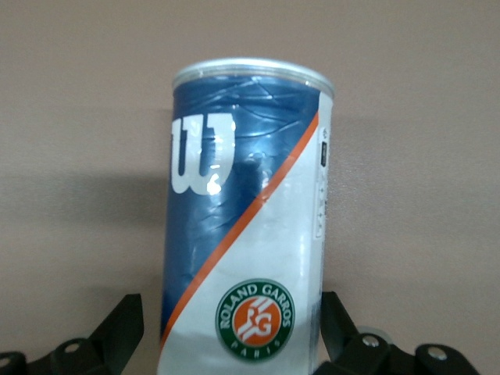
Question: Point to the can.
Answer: (243,219)

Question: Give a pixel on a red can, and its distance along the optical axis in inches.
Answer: Can't see any red can.

